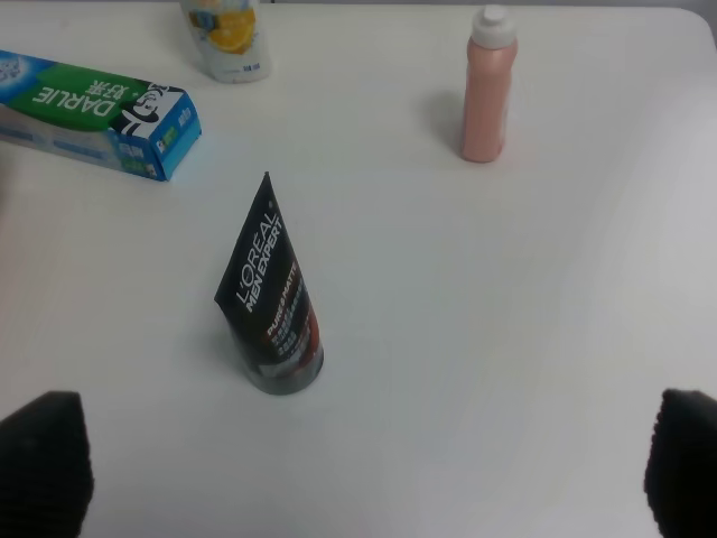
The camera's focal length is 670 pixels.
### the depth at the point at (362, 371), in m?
It's roughly 0.397 meters from the lens.

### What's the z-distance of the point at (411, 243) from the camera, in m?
Somewhere near 0.453 meters.

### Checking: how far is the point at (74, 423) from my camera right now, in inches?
Approximately 4.4 inches.

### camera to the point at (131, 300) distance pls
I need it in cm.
Maybe 44.0 centimeters.

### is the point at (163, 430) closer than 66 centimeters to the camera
yes

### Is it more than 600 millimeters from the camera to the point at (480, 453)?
no

